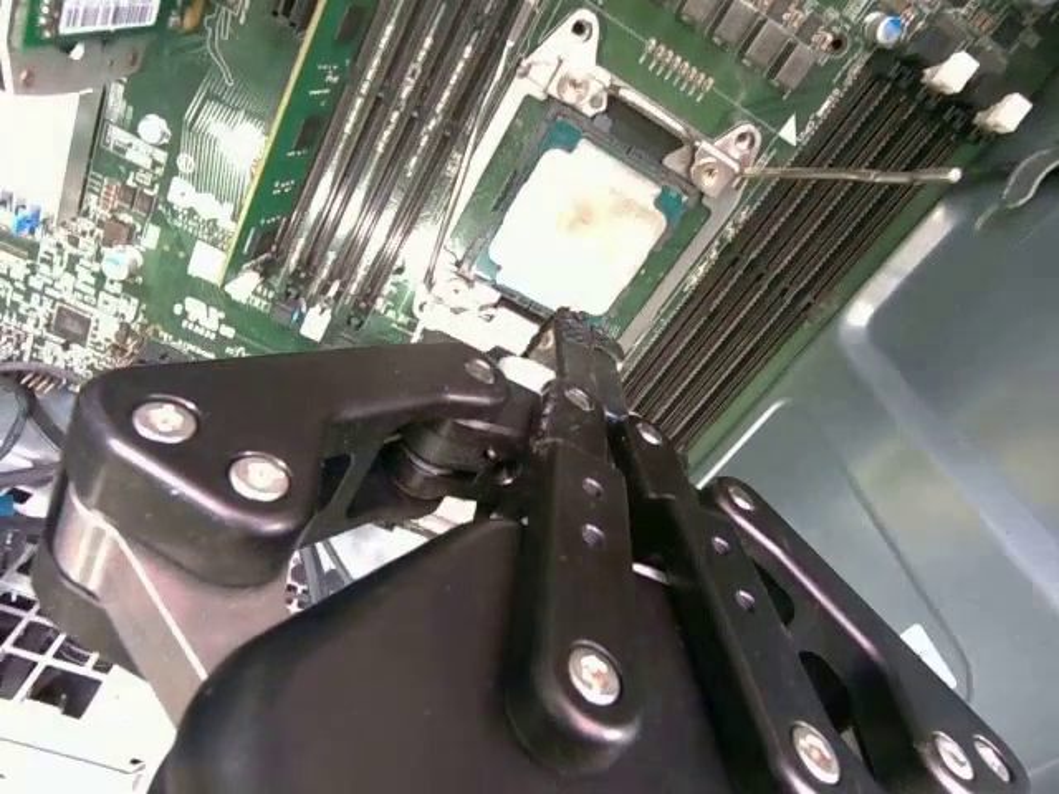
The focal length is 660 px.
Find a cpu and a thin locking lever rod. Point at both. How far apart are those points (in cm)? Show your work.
Cpu: pixel (579, 232), depth ≈ 19.4 cm
Thin locking lever rod: pixel (844, 171), depth ≈ 18.8 cm
Gap across the image ≈ 7.8 cm
Depth gap = 19.4 - 18.8 = 0.6 cm
Distance = √(gap across the image² + depth gap²) = √(7.8² + 0.6²) = 7.8 cm
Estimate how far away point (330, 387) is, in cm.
9.0
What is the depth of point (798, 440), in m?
0.212
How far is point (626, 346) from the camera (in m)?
0.223
